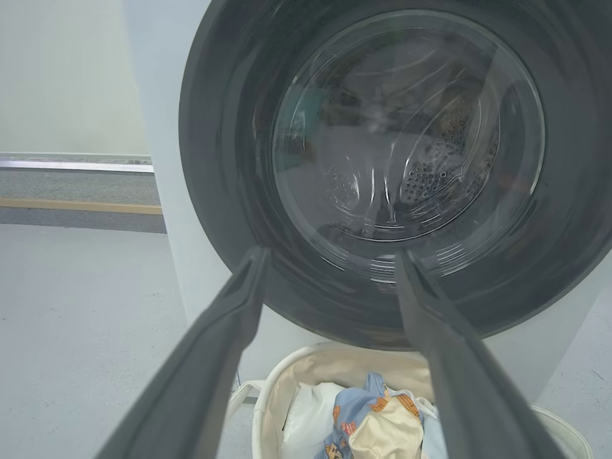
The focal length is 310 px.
So how far away from us is pixel (171, 53) in this picture? No need to be exact.
approximately 0.33 metres
So how far away from us is pixel (460, 234) in this picture? No need to be exact.
approximately 0.41 metres
So how far away from us is pixel (165, 41) in this picture? No need to be exact.
approximately 0.32 metres
So how far away from us is pixel (308, 98) in this picture? No need to be exact.
approximately 0.35 metres
So how far away from us is pixel (334, 303) in this picture? No need to be exact.
approximately 0.42 metres
So how far away from us is pixel (586, 203) in this picture? No need to be exact.
approximately 0.30 metres
Say the depth of pixel (269, 315). No need to be exact.
approximately 0.49 metres
What is the Euclidean distance between pixel (171, 53) and pixel (586, 203)? No need to be exact.
approximately 0.46 metres
